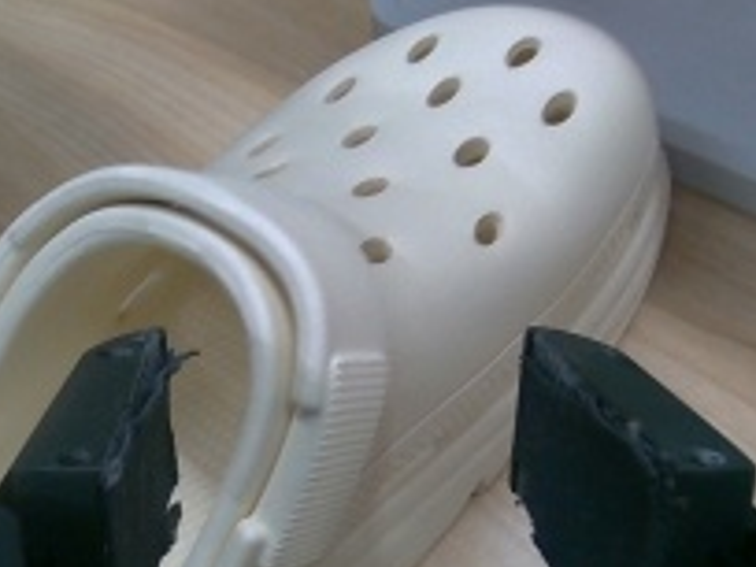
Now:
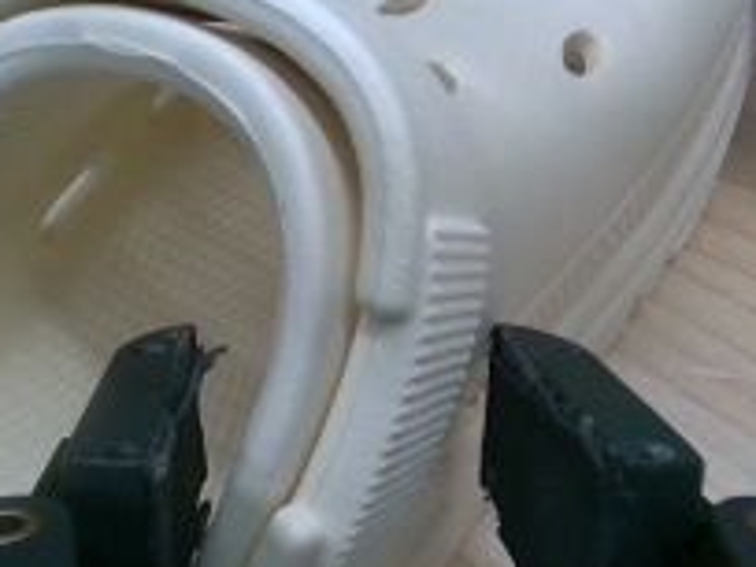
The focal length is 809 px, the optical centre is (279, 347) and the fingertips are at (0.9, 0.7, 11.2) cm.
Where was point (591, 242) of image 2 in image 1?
[498, 358]
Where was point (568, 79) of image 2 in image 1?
[476, 249]
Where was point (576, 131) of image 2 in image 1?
[478, 286]
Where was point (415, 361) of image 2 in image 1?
[323, 437]
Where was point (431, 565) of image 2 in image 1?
out of view
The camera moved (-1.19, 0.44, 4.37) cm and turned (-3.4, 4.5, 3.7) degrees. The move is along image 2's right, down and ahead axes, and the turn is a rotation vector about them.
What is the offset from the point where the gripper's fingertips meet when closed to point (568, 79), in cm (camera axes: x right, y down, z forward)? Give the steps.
Same point in image 1: (476, 249)
Lens distortion: small
With the camera's turn undone = (476, 249) rotated by (3.4, -4.5, -3.7) degrees = (403, 191)
Disparity in x = 403 - 568 = -165 px
Pixels from centre = 403 - 279 = 124 px
Depth = (focal length · move right - pixels from centre · move ahead) / disparity = (809 · (-1.19) - 124 · 4.37) / (-165) = (-962.71 - 541.88) / (-165) = -1504.59 / (-165) = 9.1 cm
Right of the camera = (x - centre x) · depth / focal length = (568 - 279) · 9.1 / 809 = 3.3 cm
Down from the camera = (y - centre y) · depth / focal length = (79 - 347) · 9.1 / 809 = -3.0 cm
Offset = (right, down, depth) - fingertips = (3.3, -3.0, 9.1) - (0.9, 0.7, 11.2) = (2.4, -3.7, -2.1) cm
Would closing now pinch that exact spot? no
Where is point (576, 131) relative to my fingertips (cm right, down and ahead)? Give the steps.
Same point in image 1: (478, 286)
Lens distortion: small
With the camera's turn undone = (478, 286) rotated by (3.4, -4.5, -3.7) degrees = (407, 228)
Disparity in x = 407 - 576 = -169 px
Pixels from centre = 407 - 279 = 128 px
Depth = (focal length · move right - pixels from centre · move ahead) / disparity = (809 · (-1.19) - 128 · 4.37) / (-169) = (-962.71 - 559.36) / (-169) = -1522.07 / (-169) = 9.0 cm
Right of the camera = (x - centre x) · depth / focal length = (576 - 279) · 9.0 / 809 = 3.3 cm
Down from the camera = (y - centre y) · depth / focal length = (131 - 347) · 9.0 / 809 = -2.4 cm
Offset = (right, down, depth) - fingertips = (3.3, -2.4, 9.0) - (0.9, 0.7, 11.2) = (2.4, -3.1, -2.2) cm
Would closing now pinch that exact spot? no
